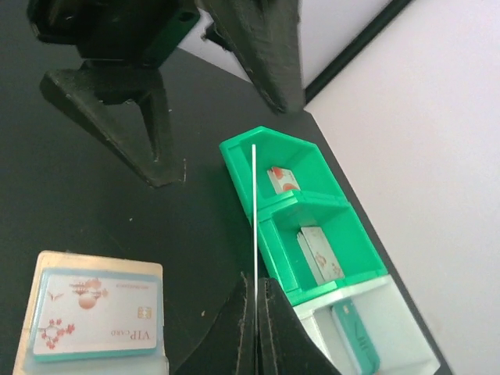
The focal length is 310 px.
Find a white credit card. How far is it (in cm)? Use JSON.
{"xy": [89, 314], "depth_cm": 23.0}
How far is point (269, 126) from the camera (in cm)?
66.2
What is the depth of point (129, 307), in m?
0.250
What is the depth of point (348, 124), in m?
0.798
